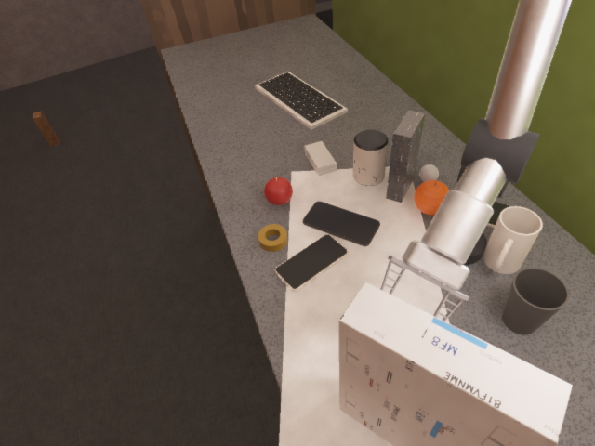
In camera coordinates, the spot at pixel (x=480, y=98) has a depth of 104.8 cm.
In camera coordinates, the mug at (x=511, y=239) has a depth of 68.5 cm.
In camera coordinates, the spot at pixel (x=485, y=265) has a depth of 76.6 cm.
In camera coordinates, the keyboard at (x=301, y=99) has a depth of 118.6 cm.
